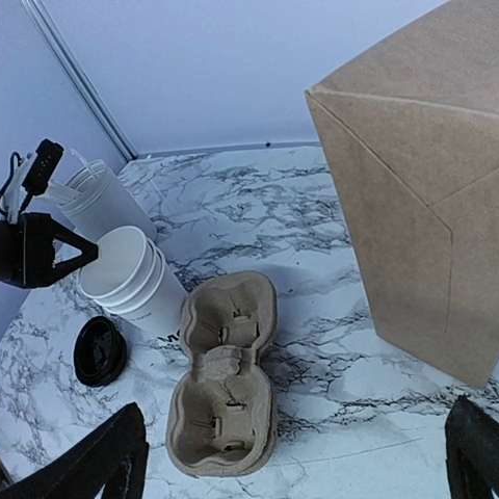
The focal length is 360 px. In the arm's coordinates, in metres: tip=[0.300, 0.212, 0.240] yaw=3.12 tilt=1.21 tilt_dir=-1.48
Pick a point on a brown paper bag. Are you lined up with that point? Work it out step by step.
Brown paper bag: pixel (448, 127)
Where the gripper would land, going straight down: (377, 481)
Gap right in the picture ≈ 0.070 m
Gap up in the picture ≈ 0.094 m
Picture right, in the arm's axes = (cos(yaw), sin(yaw)) = (cos(3.12), sin(3.12)) = (-1.000, 0.022)
Picture up, in the arm's axes = (-sin(yaw), cos(yaw)) = (-0.022, -1.000)
Move = gap right × picture right + gap up × picture up = 0.070 × (-1.000, 0.022) + 0.094 × (-0.022, -1.000) = (-0.072, -0.092) m
Target = tip + move = (0.300, 0.212) + (-0.072, -0.092) = (0.228, 0.120) m
Distance to move = √((-0.072)² + (-0.092)²) = 0.117 m
Lined up (within 0.02 m)? 0.117 ≥ 0.02, so no
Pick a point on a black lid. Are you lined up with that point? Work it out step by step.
Black lid: pixel (99, 358)
Where the gripper would land, going straight down: (377, 481)
Gap right in the picture ≈ -0.344 m
Gap up in the picture ≈ 0.153 m
Picture right, in the arm's axes = (cos(yaw), sin(yaw)) = (cos(3.12), sin(3.12)) = (-1.000, 0.022)
Picture up, in the arm's axes = (-sin(yaw), cos(yaw)) = (-0.022, -1.000)
Move = gap right × picture right + gap up × picture up = -0.344 × (-1.000, 0.022) + 0.153 × (-0.022, -1.000) = (0.341, -0.161) m
Target = tip + move = (0.300, 0.212) + (0.341, -0.161) = (0.641, 0.051) m
Distance to move = √(0.341² + (-0.161)²) = 0.377 m
Lined up (within 0.02 m)? 0.377 ≥ 0.02, so no
